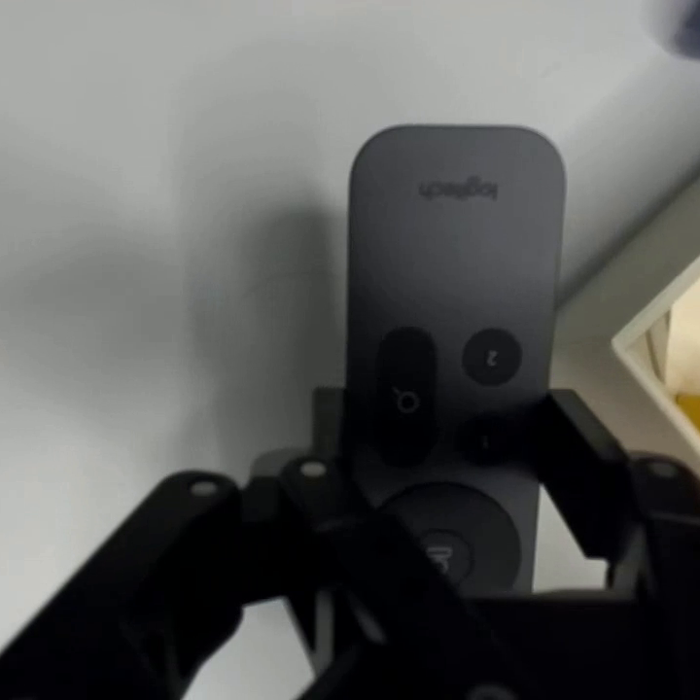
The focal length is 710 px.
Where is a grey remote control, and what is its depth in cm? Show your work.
Location: (457, 186)
Opposite edges: (346, 353), (548, 364)
Size in pixels = √((548 - 346)² + (364 - 353)²) = 202 px
True size ≈ 4.5 cm
Distance = focal length · true size / size in pixels = 710 · 4.5 / 202 = 15.8 cm
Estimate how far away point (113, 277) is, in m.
0.22
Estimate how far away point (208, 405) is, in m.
0.22
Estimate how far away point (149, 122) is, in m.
0.22
